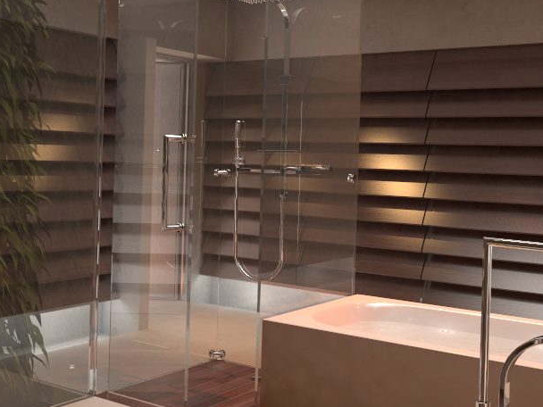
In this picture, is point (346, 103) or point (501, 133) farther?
point (501, 133)

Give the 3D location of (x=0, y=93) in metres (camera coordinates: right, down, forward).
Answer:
(-0.58, -0.23, 1.64)

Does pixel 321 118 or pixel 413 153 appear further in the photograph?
pixel 413 153

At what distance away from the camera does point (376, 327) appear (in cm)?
384

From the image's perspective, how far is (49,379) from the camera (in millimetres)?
1815

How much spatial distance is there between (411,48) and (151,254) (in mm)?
2985

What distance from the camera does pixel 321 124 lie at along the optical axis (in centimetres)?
387

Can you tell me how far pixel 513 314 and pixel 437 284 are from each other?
0.56 meters

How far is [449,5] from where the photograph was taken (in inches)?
219

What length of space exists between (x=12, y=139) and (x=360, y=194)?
438 cm

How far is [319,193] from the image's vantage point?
3.88 meters

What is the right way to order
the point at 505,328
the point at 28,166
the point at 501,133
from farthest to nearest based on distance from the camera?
the point at 501,133 → the point at 505,328 → the point at 28,166

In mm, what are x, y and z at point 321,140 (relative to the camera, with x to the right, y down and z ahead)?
(244, -307, 3873)

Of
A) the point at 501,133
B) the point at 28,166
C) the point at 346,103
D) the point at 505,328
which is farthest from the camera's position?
the point at 501,133

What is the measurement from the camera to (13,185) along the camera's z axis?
1.69 metres

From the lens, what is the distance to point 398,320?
3.98 metres

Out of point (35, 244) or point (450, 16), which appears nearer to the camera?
point (35, 244)

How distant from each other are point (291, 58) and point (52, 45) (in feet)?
6.43

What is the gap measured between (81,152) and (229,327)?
9.72 ft

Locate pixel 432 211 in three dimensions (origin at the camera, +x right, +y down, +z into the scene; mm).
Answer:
(1121, 49, 5652)

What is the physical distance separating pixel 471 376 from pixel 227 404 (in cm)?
134

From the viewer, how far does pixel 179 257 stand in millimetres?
3282

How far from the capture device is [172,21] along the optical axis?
3.34 m
